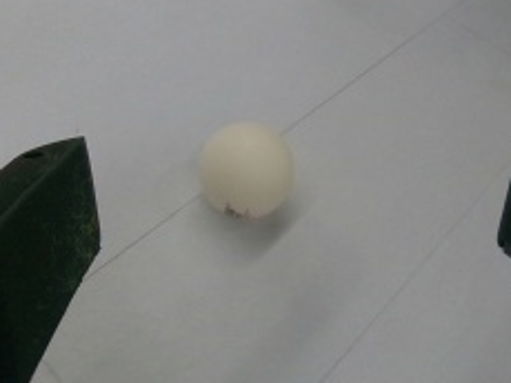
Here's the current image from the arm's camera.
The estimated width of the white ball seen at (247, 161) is 36 mm.
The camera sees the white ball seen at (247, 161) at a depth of 185 mm.
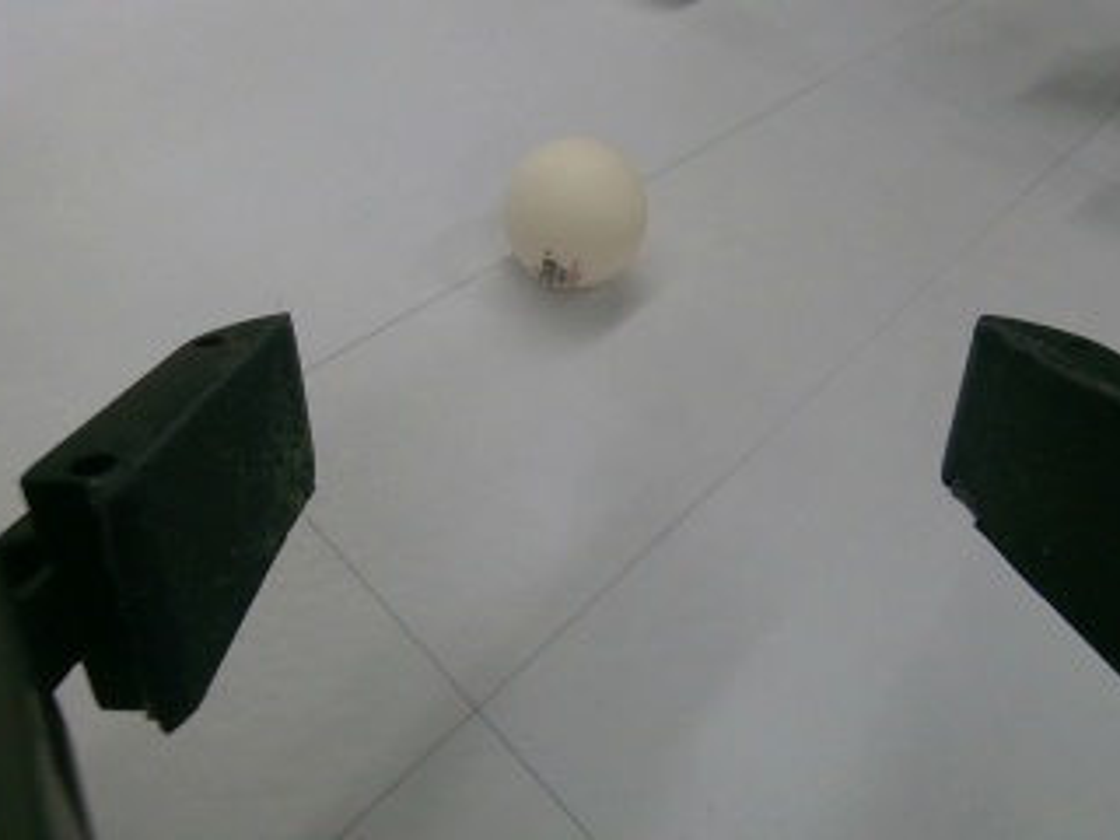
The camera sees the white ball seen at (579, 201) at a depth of 191 mm.
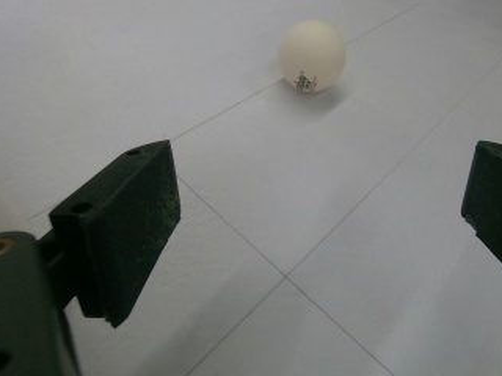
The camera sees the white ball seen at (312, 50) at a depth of 183 mm.
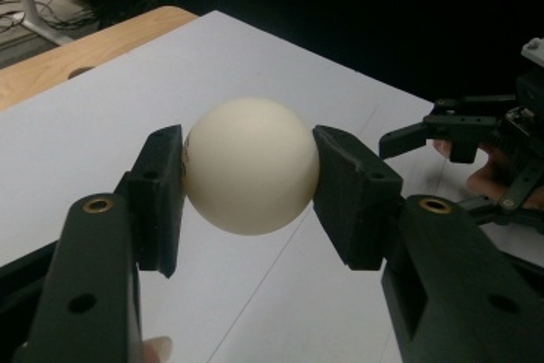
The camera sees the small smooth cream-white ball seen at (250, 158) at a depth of 99 mm.
